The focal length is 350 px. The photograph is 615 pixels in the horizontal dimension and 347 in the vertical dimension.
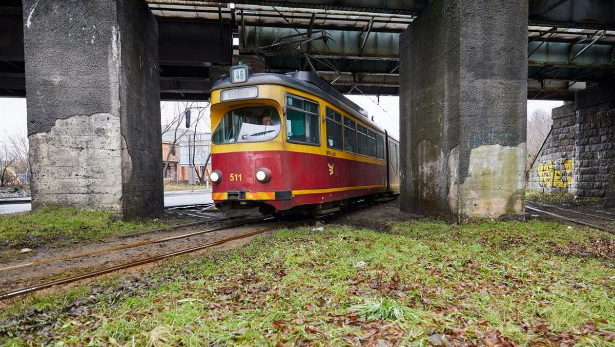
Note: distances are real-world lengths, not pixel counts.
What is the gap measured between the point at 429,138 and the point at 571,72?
35.4 feet

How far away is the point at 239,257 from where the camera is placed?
5004mm

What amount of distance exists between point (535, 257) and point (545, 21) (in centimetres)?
801

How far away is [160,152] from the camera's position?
34.6ft

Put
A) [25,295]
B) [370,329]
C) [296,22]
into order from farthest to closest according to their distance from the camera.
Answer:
1. [296,22]
2. [25,295]
3. [370,329]

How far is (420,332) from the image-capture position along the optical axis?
2.55 metres

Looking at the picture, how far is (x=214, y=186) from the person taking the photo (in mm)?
8047

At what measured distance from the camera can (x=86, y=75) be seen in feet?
26.6

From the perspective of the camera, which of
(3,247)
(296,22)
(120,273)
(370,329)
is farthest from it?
(296,22)

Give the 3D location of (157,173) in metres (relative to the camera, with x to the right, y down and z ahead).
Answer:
(-4.45, 0.01, 10.34)

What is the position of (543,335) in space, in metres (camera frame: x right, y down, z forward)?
(1.75, 1.20, 2.58)

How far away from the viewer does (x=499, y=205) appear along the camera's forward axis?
308 inches

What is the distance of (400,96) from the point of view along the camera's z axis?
10.5 meters

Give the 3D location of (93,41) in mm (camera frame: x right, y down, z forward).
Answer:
(-5011, -3083, 8133)

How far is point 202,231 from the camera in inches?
297

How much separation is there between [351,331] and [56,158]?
8.31 meters

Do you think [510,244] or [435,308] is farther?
[510,244]

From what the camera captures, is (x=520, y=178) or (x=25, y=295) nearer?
(x=25, y=295)

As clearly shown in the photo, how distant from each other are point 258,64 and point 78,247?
972 cm

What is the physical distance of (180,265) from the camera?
4742 mm

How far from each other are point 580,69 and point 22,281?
18575 mm

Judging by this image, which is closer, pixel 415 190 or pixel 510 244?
pixel 510 244

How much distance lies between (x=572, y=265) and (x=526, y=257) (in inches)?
20.6
